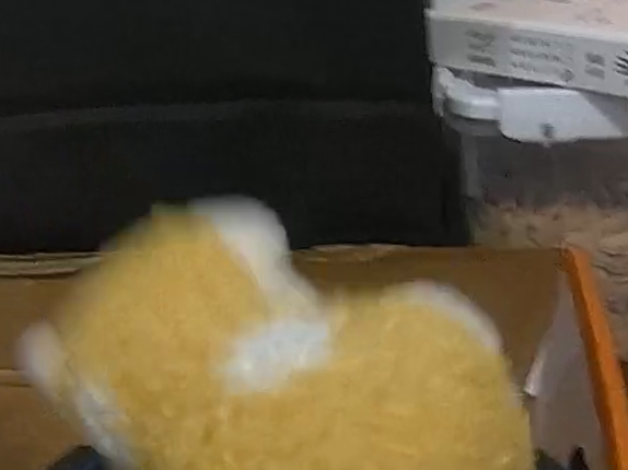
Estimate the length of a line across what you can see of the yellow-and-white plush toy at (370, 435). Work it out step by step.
Physical size ~ 6.1 cm
Opposite edges: (108, 457), (527, 423)
Apparent size = sqrt((527 - 108)**2 + (457 - 423)**2) = 420 px
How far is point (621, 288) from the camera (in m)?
0.313
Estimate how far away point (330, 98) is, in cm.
28.3
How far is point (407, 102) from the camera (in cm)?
27.7
